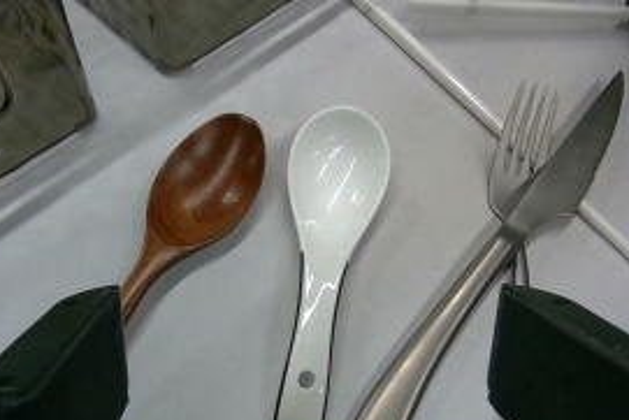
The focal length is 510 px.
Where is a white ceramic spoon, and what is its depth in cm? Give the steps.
Position in the image: (335, 184)
Edge pixels: (325, 408), (342, 107)
Size in the image = sqrt((342 - 325)**2 + (408 - 107)**2) = 301 px
Actual size ~ 12.3 cm
Distance from the camera = focal length * actual size / size in the image = 510 * 12.3 / 301 = 20.8 cm
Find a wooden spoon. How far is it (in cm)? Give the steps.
Position in the image: (200, 193)
Edge pixels: (153, 184), (213, 243)
Size in the image = sqrt((213 - 153)**2 + (243 - 184)**2) = 84 px
Actual size ~ 3.5 cm
Distance from the camera = focal length * actual size / size in the image = 510 * 3.5 / 84 = 21.2 cm
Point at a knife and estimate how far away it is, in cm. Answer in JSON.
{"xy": [474, 288], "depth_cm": 20.2}
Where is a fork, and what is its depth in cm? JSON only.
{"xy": [518, 128], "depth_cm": 24.2}
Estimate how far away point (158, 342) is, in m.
0.190
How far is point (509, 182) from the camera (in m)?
0.226
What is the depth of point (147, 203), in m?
0.204
